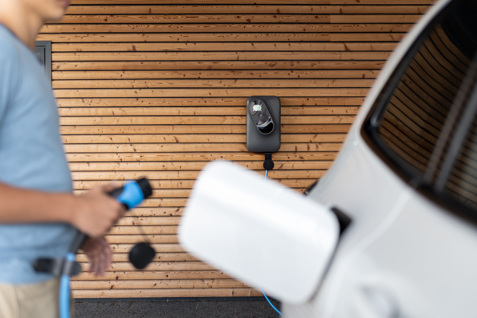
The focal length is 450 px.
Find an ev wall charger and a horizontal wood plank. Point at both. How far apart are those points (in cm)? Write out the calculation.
Ev wall charger: at (263, 124), depth ~ 293.9 cm
Horizontal wood plank: at (255, 8), depth ~ 299.9 cm
Offset across the image ~ 77.0 cm
Depth offset = 299.9 - 293.9 = 6.0 cm
Distance = sqrt(offset across the image**2 + depth offset**2) = sqrt(77.0**2 + 6.0**2) = 77.2 cm
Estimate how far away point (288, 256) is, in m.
1.119
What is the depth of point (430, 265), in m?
1.070
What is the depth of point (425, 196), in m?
1.129
